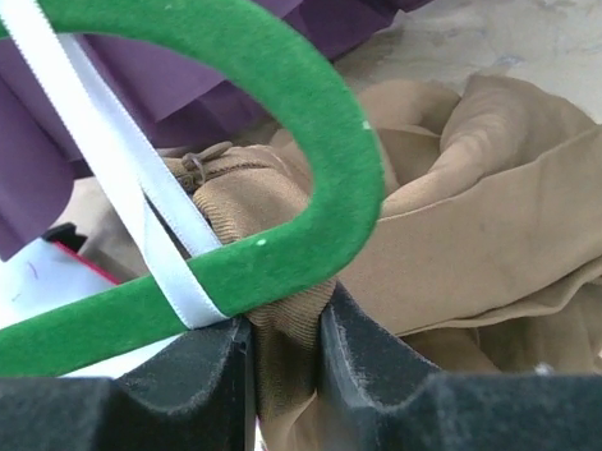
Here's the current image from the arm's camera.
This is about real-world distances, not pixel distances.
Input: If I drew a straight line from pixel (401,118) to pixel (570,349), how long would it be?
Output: Approximately 16.1 cm
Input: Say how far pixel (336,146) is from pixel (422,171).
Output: Approximately 23.7 cm
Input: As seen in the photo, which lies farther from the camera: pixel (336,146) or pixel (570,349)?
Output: Pixel (570,349)
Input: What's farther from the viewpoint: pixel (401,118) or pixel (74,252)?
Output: Pixel (74,252)
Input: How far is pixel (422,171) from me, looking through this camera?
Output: Approximately 31.9 cm
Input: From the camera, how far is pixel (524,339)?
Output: Approximately 27.7 cm
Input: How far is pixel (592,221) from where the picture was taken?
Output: Approximately 28.7 cm
